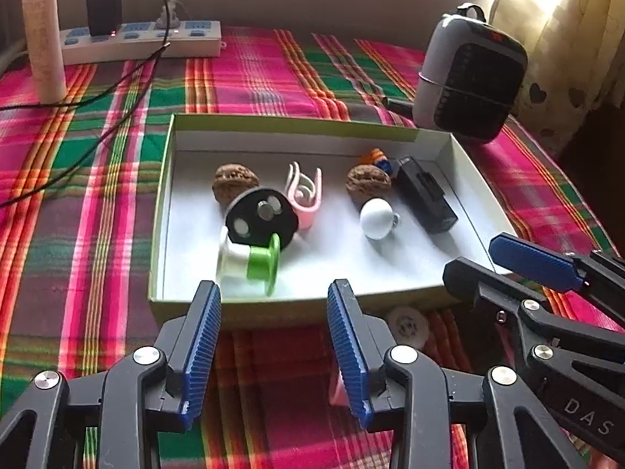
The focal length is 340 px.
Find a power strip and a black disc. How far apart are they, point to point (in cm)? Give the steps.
Power strip: at (194, 38), depth ≈ 37.0 cm
Black disc: at (259, 214), depth ≈ 19.3 cm
Difference across the image ≈ 22.0 cm
Depth difference = 37.0 − 19.3 = 17.7 cm
Total distance = √(difference across the image² + depth difference²) = √(22.0² + 17.7²) = 28.2 cm
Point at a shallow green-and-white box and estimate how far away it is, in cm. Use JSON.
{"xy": [398, 269], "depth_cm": 21.2}
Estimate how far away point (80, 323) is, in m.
0.158
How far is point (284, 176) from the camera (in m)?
0.255
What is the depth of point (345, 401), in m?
0.140
